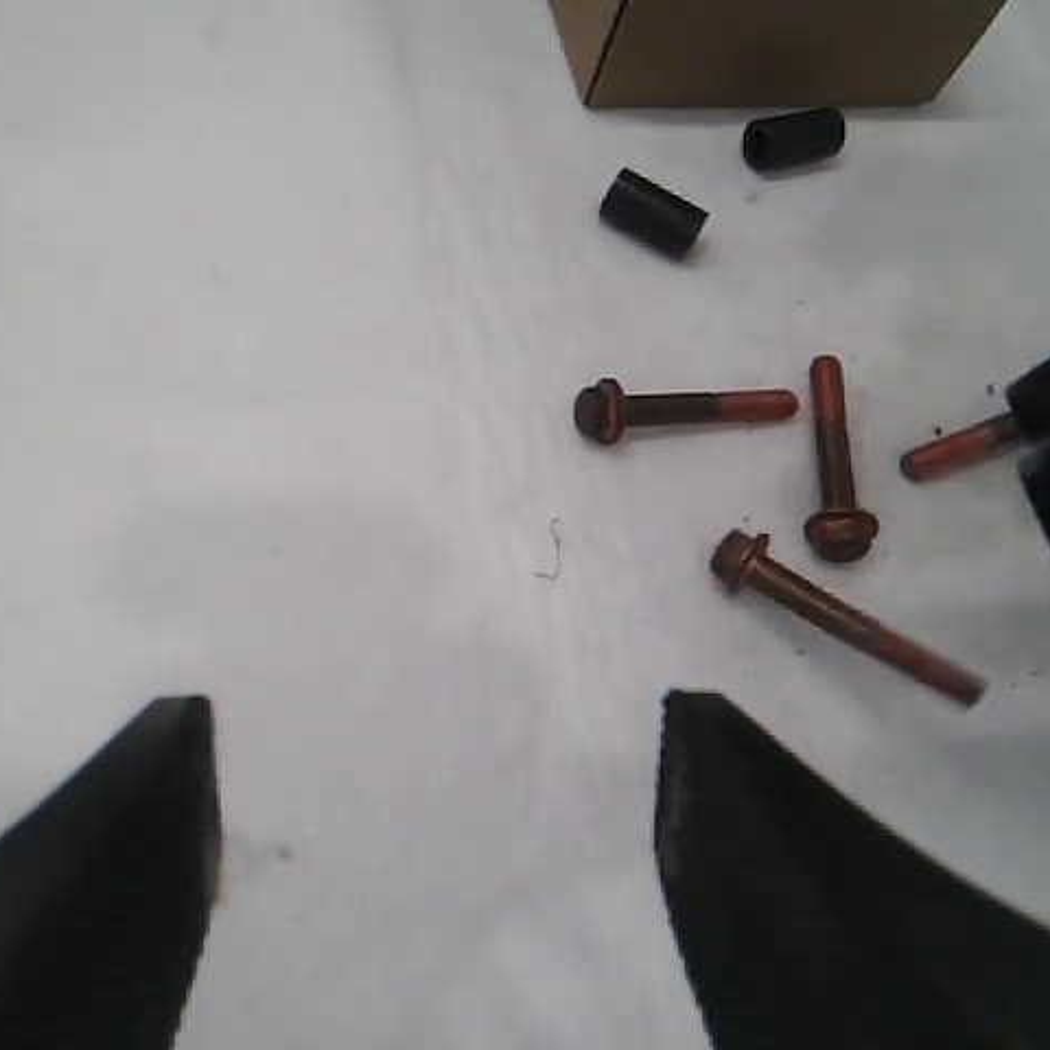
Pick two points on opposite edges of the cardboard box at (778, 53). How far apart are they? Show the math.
Real size ≈ 15.1 cm
Opposite edges: (567, 53), (967, 53)
Apparent size = 967 - 567 = 400 px
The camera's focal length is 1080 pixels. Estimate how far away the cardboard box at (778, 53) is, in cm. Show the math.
Depth = focal length × real size / apparent size = 1080 × 15.1 / 400 = 40.8 cm
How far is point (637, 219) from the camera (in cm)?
36.7
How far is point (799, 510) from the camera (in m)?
0.331
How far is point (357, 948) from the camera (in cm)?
25.1
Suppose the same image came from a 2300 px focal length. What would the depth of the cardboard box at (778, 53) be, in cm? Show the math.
Depth = focal length × real size / apparent size = 2300 × 15.1 / 400 = 86.8 cm
